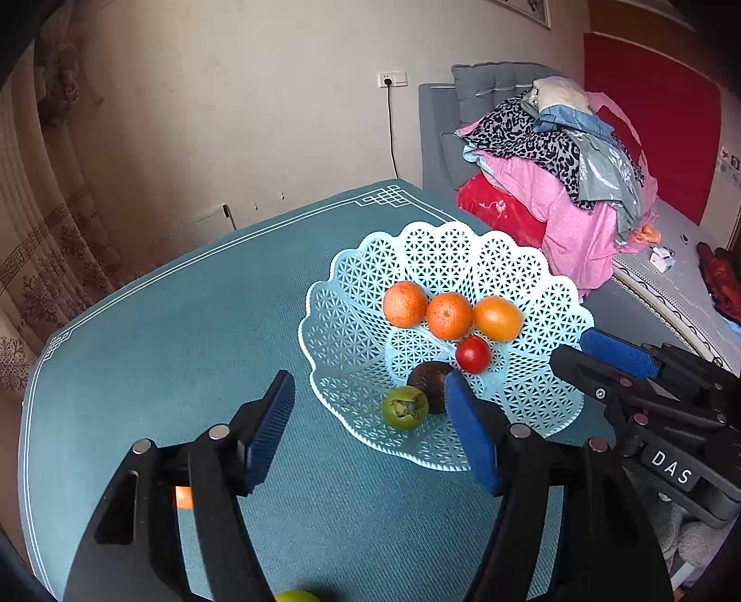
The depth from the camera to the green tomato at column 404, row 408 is 0.158 m.
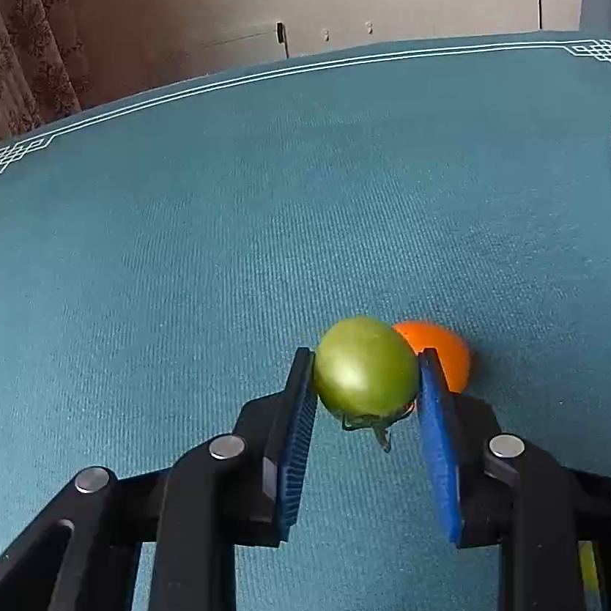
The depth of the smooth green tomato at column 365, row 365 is 0.107 m.
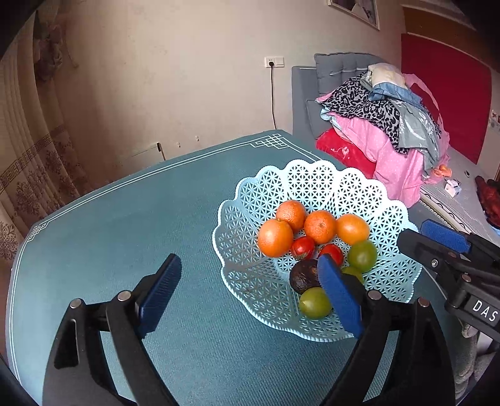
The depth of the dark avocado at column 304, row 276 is 0.158 m.
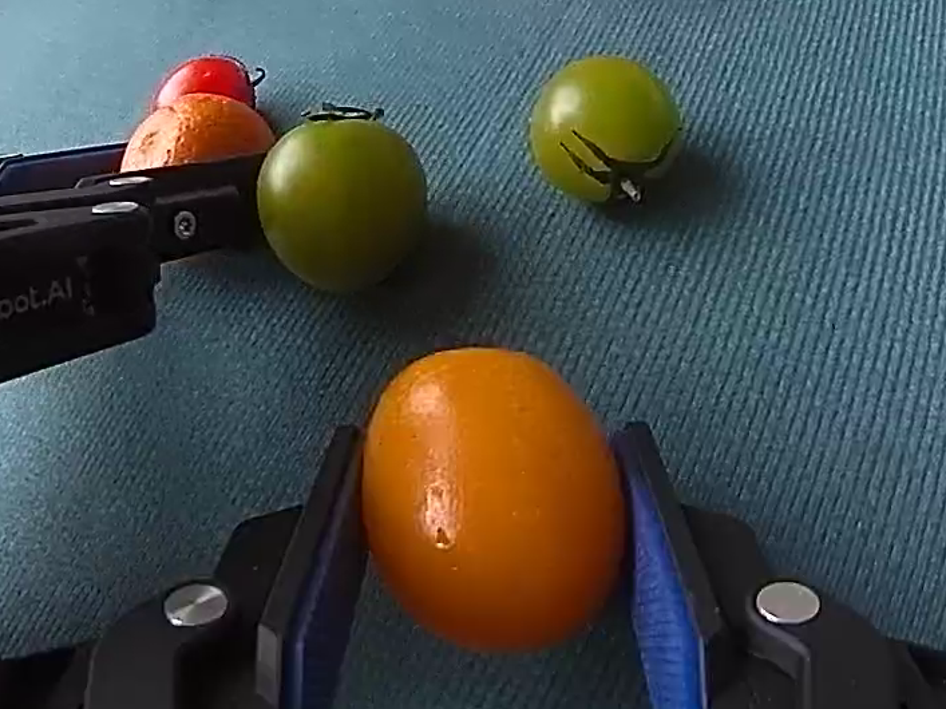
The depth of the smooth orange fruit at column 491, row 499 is 0.096 m.
